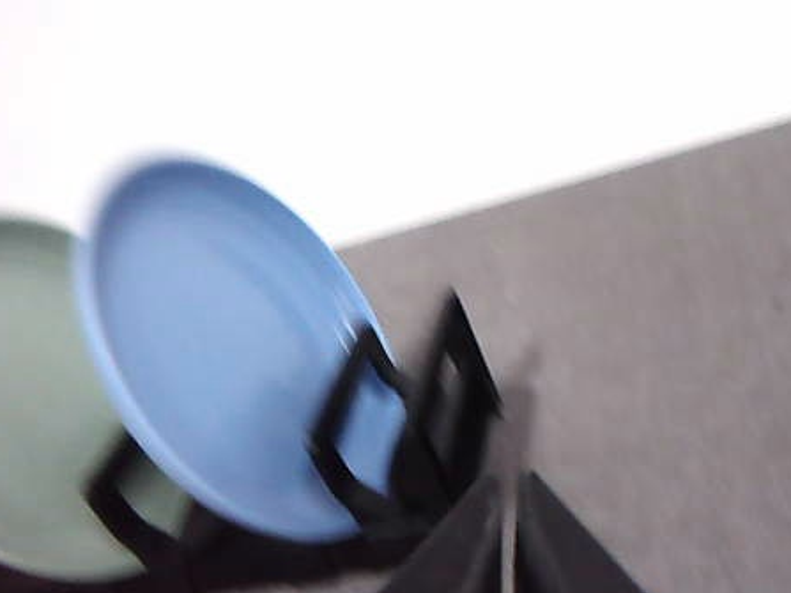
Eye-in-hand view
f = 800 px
Question: If this photo were cropped to just its left half, would most of the blue plate at (220, 310) survive the crop?
a. yes
b. no
Answer: a

Question: If something struck the green plate at (23, 423) on its right as seen in the photo, would the green plate at (23, 423) move toward the middle or the edge of the frame?
a. the edge
b. the middle
Answer: a

